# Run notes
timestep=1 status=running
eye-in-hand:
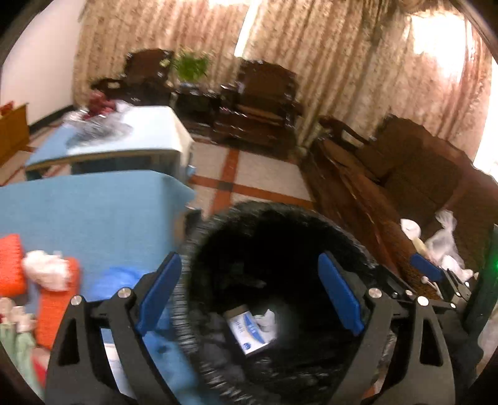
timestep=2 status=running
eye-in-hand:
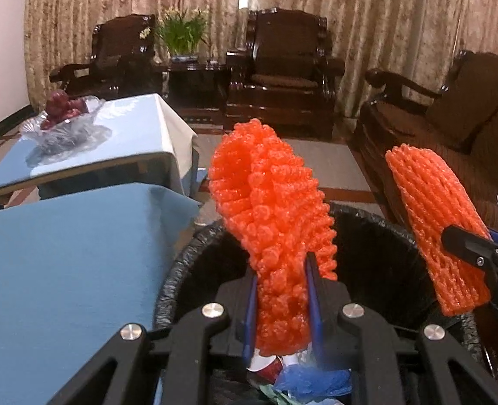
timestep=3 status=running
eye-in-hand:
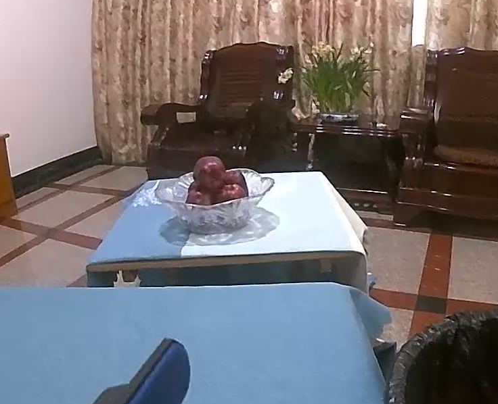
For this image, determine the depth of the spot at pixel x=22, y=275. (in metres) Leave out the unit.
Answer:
1.91
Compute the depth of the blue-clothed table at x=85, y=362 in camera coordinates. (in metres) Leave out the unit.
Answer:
0.53
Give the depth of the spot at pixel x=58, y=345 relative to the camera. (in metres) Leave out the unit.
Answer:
0.57
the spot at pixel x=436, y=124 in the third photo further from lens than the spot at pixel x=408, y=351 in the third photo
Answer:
Yes.
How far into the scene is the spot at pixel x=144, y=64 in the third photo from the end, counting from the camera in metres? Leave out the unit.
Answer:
1.74
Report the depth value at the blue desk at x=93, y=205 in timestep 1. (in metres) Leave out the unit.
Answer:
0.26
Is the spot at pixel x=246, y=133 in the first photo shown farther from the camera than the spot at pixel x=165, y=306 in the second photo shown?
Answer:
Yes.
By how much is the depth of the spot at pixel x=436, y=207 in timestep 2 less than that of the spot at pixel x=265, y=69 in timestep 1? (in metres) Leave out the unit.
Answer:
1.79
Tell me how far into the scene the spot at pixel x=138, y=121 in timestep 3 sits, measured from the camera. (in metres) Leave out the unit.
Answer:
3.80
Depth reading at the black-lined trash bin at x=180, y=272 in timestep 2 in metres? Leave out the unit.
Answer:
0.26
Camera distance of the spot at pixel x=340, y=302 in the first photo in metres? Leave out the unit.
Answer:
0.08
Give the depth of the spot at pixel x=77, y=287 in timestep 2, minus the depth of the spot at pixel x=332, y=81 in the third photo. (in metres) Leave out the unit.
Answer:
-2.01
